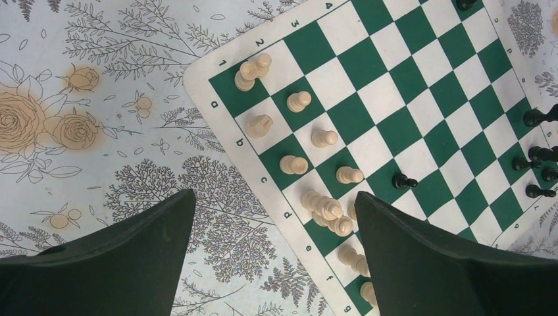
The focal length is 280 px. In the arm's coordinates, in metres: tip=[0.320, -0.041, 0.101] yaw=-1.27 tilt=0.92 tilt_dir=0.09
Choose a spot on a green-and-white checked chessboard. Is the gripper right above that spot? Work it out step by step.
Green-and-white checked chessboard: pixel (400, 64)
Going straight down, the gripper lands at: (248, 184)
Offset right in the image ≈ 0.148 m
Offset up in the image ≈ 0.115 m
Image right, in the arm's axes = (cos(yaw), sin(yaw)) = (cos(-1.27), sin(-1.27)) = (0.296, -0.955)
Image up, in the arm's axes = (-sin(yaw), cos(yaw)) = (0.955, 0.296)
Move = offset right × image right + offset up × image up = 0.148 × (0.296, -0.955) + 0.115 × (0.955, 0.296) = (0.154, -0.107) m
Target = tip + move = (0.320, -0.041) + (0.154, -0.107) = (0.474, -0.148) m
Distance to move = √(0.154² + (-0.107)²) = 0.188 m
Lined up (within 0.02 m)? 0.188 ≥ 0.02, so no
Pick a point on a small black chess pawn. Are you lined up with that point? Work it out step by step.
Small black chess pawn: pixel (401, 182)
Going straight down, the gripper lands at: (248, 184)
Offset right in the image ≈ 0.147 m
Offset up in the image ≈ 0.001 m
Image right, in the arm's axes = (cos(yaw), sin(yaw)) = (cos(-1.27), sin(-1.27)) = (0.296, -0.955)
Image up, in the arm's axes = (-sin(yaw), cos(yaw)) = (0.955, 0.296)
Move = offset right × image right + offset up × image up = 0.147 × (0.296, -0.955) + 0.001 × (0.955, 0.296) = (0.044, -0.140) m
Target = tip + move = (0.320, -0.041) + (0.044, -0.140) = (0.364, -0.181) m
Distance to move = √(0.044² + (-0.140)²) = 0.147 m
Lined up (within 0.02 m)? 0.147 ≥ 0.02, so no
